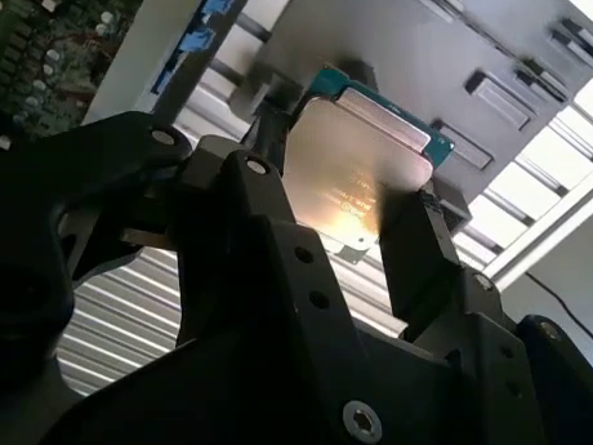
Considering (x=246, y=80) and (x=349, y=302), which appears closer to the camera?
(x=246, y=80)

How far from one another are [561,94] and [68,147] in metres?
0.360

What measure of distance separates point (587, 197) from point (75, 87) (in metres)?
0.429

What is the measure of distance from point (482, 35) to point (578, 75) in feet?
0.270

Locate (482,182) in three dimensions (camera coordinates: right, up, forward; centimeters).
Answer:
(15.8, 3.4, 42.2)

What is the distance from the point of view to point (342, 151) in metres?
0.138

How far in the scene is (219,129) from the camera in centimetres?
40.8

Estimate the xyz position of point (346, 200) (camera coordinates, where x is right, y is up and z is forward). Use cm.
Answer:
(1.5, 0.6, 14.8)

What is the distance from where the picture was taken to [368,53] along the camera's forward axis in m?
0.363

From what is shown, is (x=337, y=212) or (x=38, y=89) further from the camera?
(x=38, y=89)

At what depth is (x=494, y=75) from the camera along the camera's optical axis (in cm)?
36.9

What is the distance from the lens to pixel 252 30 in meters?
0.363

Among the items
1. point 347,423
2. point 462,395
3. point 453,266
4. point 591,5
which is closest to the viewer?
point 347,423

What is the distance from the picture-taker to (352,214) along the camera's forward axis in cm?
15.0

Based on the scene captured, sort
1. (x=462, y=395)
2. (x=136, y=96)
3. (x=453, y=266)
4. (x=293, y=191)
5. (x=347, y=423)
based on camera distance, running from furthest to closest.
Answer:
1. (x=136, y=96)
2. (x=293, y=191)
3. (x=453, y=266)
4. (x=462, y=395)
5. (x=347, y=423)

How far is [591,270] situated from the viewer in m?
1.567

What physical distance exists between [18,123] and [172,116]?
4.41 inches

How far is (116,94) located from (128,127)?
0.404ft

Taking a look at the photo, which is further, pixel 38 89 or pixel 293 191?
pixel 38 89

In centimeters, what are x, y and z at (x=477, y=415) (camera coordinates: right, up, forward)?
(2.7, -2.9, 7.5)

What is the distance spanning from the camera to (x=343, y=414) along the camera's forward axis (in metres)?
0.063

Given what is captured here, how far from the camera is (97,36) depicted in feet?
1.137

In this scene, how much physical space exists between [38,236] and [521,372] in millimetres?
80
